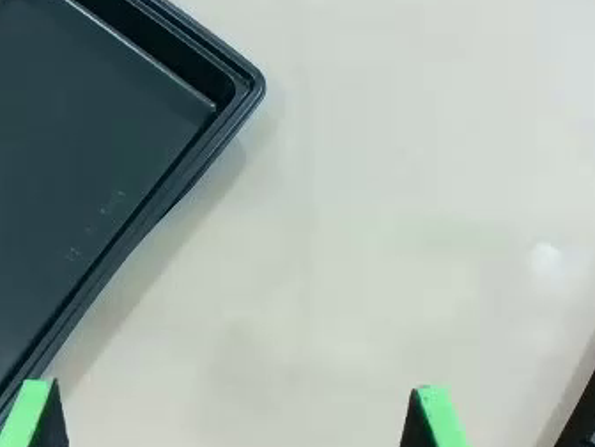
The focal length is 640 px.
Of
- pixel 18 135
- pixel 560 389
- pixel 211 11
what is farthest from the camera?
pixel 560 389

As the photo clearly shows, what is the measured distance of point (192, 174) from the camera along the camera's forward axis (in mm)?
239

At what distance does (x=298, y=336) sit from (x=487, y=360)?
0.097 meters

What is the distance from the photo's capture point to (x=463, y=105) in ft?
1.017

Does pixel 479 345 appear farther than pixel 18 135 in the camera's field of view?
Yes

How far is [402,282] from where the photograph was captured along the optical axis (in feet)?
0.943

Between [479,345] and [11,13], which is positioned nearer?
[11,13]

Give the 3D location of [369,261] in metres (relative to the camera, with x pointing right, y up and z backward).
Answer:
(0.033, -0.017, -0.285)

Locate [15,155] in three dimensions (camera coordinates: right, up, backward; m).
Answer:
(-0.119, 0.029, -0.248)

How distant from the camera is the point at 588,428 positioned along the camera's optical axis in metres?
0.284

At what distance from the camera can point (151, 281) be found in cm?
25.8

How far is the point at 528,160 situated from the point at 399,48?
8.9 centimetres

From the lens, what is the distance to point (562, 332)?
1.009 ft

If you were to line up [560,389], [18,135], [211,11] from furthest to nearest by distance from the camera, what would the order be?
[560,389], [211,11], [18,135]

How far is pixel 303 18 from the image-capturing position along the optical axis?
0.965ft

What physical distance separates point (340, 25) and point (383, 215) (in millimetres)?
94

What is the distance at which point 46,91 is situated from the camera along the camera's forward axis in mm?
255

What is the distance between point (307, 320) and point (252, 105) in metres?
0.095

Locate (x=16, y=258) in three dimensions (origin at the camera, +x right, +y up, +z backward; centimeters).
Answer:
(-11.5, -1.4, -24.2)

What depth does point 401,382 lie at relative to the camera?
0.919 feet

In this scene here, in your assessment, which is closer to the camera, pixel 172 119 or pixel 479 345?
pixel 172 119

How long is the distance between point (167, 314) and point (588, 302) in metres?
0.219

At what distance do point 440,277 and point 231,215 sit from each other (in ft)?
0.336
